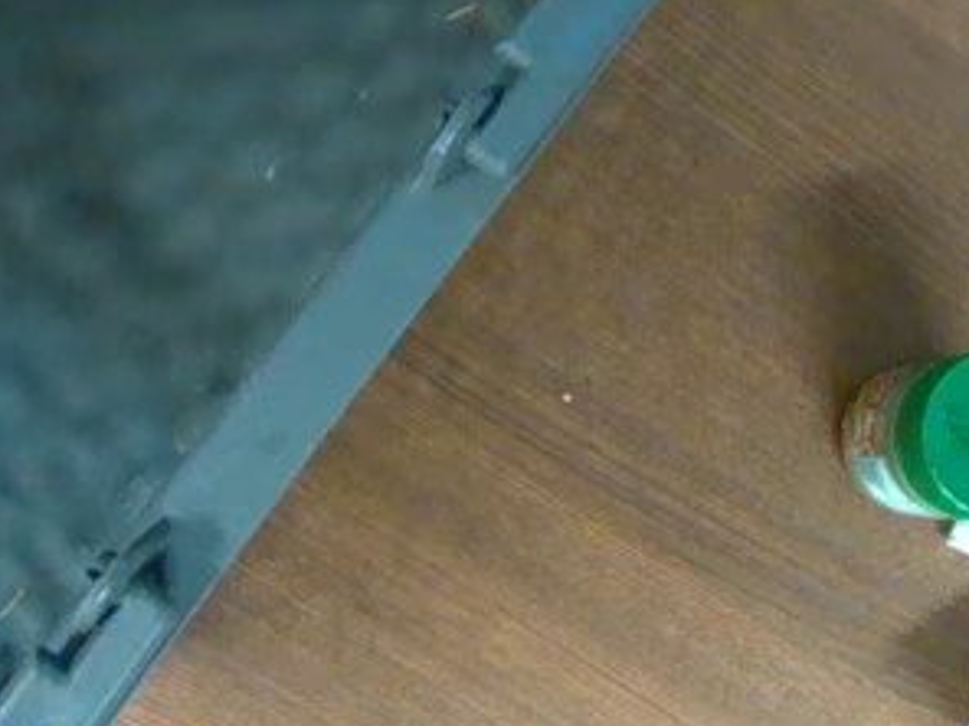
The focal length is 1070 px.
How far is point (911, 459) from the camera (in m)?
0.413
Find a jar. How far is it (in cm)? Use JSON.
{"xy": [964, 433], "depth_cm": 40.5}
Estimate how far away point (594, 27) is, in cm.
19.2
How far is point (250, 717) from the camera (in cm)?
43.7
